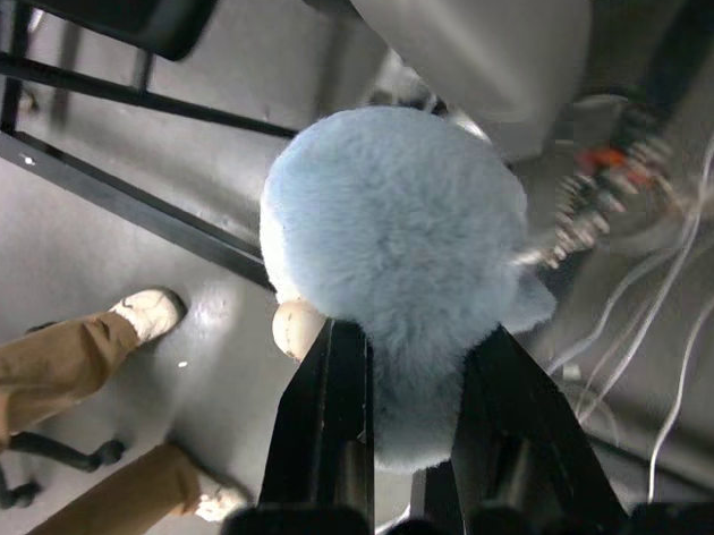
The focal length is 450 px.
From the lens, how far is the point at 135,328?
824 millimetres

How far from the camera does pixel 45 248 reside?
3.028 feet

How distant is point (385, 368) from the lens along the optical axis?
3.07 inches

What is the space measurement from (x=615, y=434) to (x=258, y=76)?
860 mm

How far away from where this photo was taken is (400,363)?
78mm

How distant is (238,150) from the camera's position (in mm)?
793

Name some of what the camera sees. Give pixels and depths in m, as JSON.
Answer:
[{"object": "floor", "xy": [95, 266], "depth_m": 0.907}, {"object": "pale blue fluffy toy", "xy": [394, 238], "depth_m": 0.076}]

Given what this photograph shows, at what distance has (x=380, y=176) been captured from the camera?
0.08 metres

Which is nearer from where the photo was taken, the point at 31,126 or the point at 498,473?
the point at 498,473

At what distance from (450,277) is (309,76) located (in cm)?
76.4

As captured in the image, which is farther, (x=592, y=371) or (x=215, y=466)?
(x=215, y=466)

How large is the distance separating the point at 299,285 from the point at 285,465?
0.03 metres

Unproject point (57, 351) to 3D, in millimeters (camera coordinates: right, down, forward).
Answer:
(-508, 143, 741)

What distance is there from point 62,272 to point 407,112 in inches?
41.59

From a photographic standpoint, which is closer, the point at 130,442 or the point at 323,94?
the point at 323,94

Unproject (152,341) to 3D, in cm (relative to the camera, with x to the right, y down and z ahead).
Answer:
(-43.1, 15.7, 93.0)

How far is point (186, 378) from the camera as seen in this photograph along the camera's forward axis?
0.94 meters

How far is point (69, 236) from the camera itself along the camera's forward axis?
0.90 m
